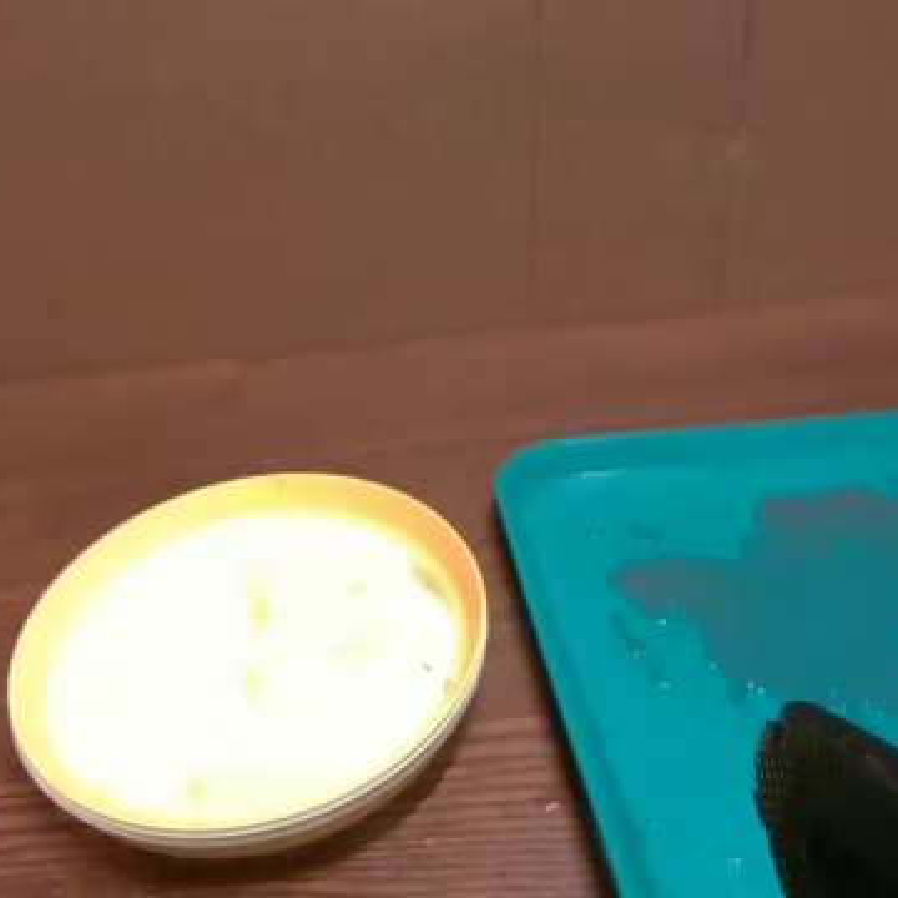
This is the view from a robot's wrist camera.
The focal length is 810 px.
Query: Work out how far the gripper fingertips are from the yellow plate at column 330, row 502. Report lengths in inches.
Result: 11.4 inches
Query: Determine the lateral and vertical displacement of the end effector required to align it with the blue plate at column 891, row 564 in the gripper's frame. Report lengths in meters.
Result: 0.226 meters to the right and 0.126 meters down
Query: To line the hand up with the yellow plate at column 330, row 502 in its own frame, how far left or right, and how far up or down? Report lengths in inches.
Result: 0.8 inches to the left and 4.6 inches down
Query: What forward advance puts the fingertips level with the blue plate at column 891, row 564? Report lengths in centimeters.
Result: 22.2 centimeters
